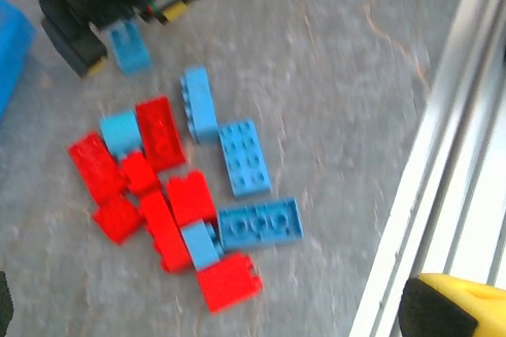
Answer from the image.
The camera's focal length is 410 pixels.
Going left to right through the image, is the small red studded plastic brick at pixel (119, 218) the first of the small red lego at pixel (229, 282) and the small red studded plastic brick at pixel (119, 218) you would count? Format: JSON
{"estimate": "yes"}
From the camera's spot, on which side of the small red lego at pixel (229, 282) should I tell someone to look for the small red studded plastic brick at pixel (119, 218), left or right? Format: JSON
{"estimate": "left"}
